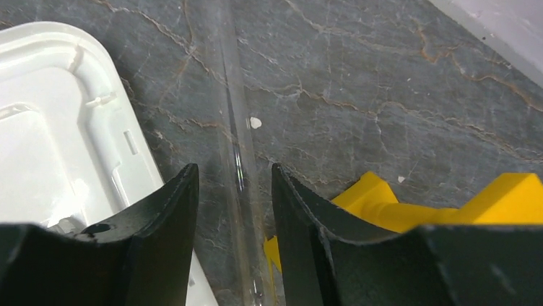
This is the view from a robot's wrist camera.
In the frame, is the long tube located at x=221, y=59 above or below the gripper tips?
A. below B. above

B

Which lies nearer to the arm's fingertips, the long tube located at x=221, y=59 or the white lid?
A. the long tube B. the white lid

A

